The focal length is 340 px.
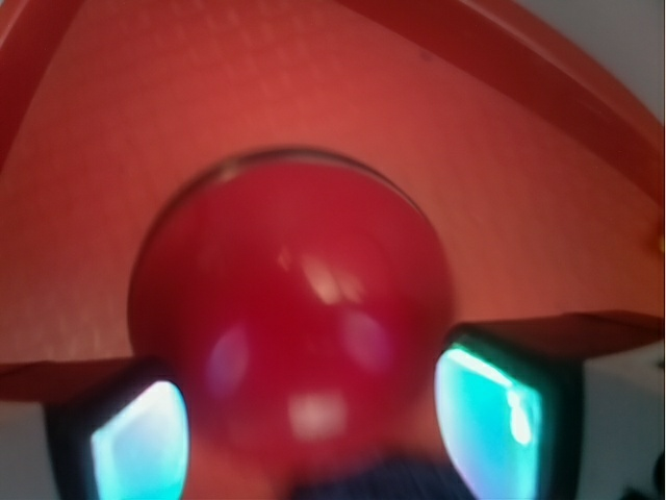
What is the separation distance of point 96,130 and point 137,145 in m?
0.01

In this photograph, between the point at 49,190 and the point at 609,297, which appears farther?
the point at 609,297

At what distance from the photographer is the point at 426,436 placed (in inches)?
4.17

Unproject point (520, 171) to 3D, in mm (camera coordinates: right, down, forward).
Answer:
(73, -30, 119)

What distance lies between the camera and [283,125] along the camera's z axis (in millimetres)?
110

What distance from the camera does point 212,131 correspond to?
108 mm

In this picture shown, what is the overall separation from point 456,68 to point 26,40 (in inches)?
5.49

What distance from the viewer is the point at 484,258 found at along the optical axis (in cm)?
11.9

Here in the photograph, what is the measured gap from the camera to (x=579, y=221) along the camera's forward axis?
12.2 centimetres

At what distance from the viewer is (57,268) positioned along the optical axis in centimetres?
10.4

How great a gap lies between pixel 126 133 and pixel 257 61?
47mm

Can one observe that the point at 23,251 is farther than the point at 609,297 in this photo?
No

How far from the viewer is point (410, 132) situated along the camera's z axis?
11.4 centimetres

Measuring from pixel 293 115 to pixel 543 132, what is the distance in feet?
0.30

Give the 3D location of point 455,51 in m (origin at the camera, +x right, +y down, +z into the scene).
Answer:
(0.047, -0.069, 0.112)

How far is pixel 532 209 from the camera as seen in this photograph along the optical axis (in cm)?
12.0

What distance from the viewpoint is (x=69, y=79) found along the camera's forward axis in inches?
3.98

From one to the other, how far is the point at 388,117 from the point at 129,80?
8.4 cm

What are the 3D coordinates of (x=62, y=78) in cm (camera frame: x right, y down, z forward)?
(-8.1, -5.6, 10.1)

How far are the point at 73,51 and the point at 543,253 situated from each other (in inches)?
6.86
